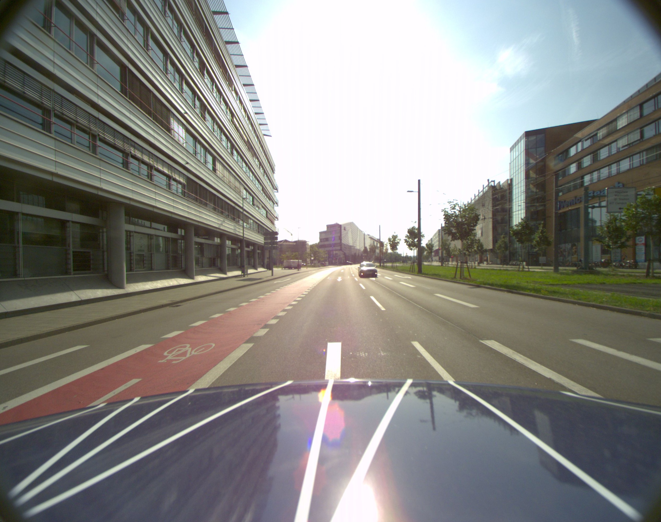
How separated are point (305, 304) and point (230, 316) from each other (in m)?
2.95

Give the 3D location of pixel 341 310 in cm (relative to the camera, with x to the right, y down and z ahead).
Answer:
(34, 163, 800)

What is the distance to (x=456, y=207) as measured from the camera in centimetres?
1543

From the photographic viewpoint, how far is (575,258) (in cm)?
4175

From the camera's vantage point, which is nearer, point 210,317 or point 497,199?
point 210,317

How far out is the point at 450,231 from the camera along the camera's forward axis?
16330 millimetres

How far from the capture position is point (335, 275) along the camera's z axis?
26.7 m

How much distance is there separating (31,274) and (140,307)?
3377 mm

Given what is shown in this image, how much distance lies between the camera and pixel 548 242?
37.5 m

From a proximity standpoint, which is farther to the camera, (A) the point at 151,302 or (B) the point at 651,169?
(B) the point at 651,169

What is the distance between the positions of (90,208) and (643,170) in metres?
56.3

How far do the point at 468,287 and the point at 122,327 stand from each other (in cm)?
1495

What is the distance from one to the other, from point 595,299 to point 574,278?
13.7 metres

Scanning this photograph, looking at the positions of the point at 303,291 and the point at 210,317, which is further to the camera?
the point at 303,291

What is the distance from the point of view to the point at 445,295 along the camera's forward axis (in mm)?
10502

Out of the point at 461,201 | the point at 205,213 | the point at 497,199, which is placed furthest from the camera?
the point at 497,199

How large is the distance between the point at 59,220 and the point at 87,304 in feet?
10.8

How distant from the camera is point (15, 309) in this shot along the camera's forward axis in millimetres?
6981

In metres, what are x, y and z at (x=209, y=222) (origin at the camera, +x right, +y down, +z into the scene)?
(-9.57, -3.22, 18.20)

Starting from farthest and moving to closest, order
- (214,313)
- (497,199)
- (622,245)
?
(497,199), (622,245), (214,313)

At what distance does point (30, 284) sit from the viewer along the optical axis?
25.6ft

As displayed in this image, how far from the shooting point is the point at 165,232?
14973 mm

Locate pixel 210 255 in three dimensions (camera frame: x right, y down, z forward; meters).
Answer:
(-10.83, -0.74, 20.66)
